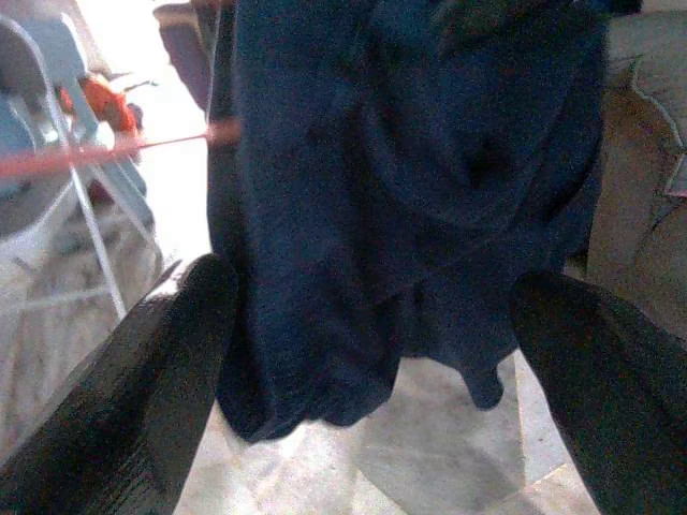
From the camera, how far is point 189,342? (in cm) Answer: 7.2 centimetres
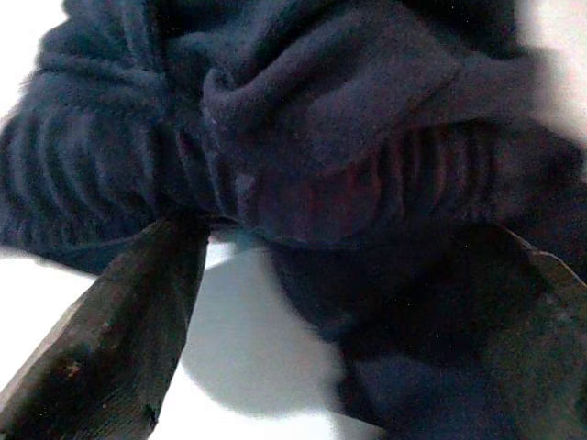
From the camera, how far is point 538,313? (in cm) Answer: 6.7 centimetres
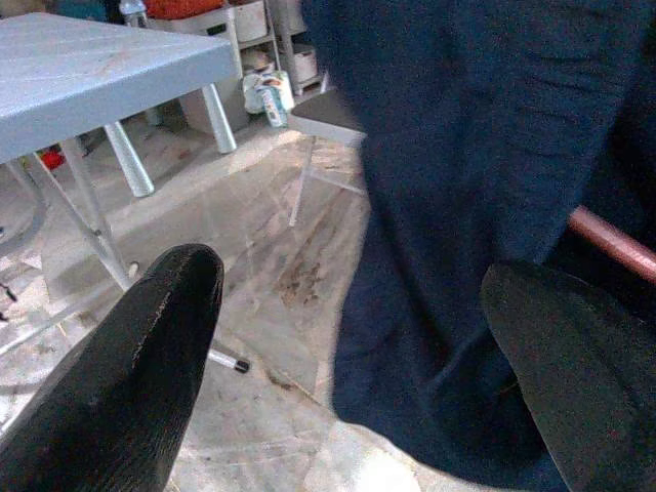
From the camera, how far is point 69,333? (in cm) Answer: 114.0 centimetres
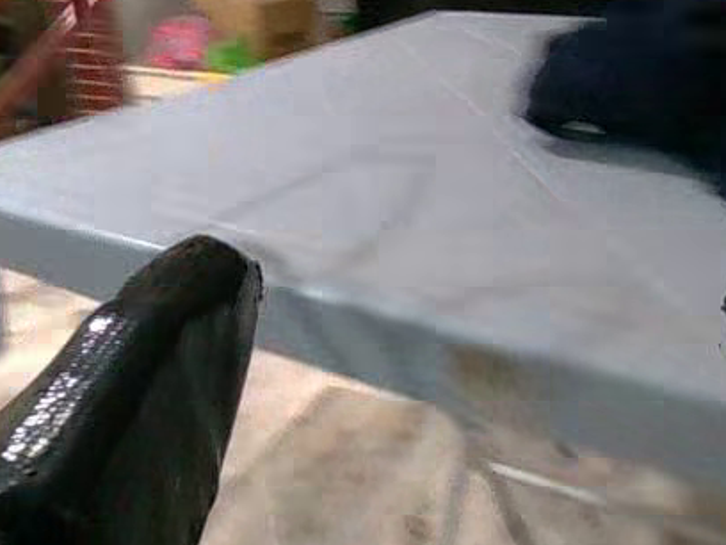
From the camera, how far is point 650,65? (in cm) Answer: 39.8 centimetres
